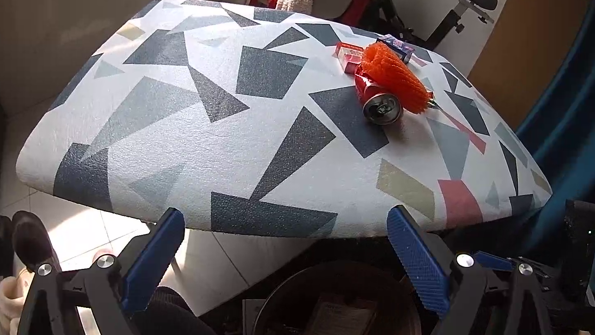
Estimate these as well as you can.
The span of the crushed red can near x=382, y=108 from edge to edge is 4.3 centimeters.
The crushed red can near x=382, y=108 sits 32.1 centimeters from the camera.
